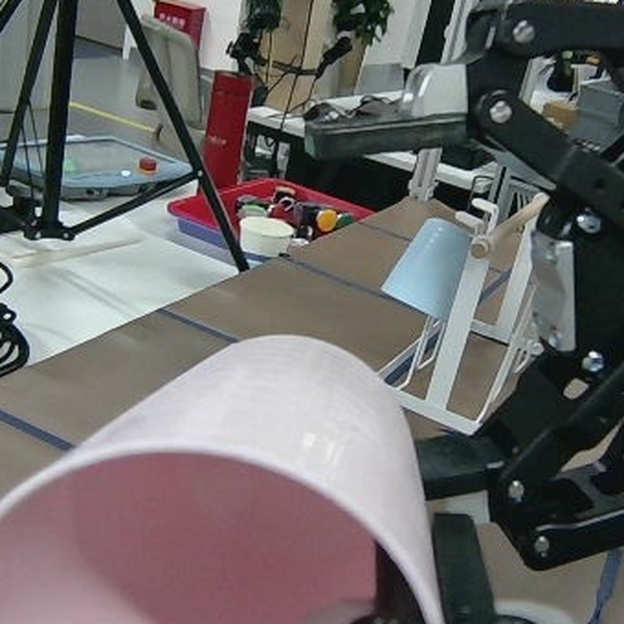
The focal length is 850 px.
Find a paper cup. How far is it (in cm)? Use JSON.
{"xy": [424, 278], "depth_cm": 77.2}
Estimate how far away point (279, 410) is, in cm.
14.2
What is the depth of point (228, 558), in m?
0.188
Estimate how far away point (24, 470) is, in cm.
58.1
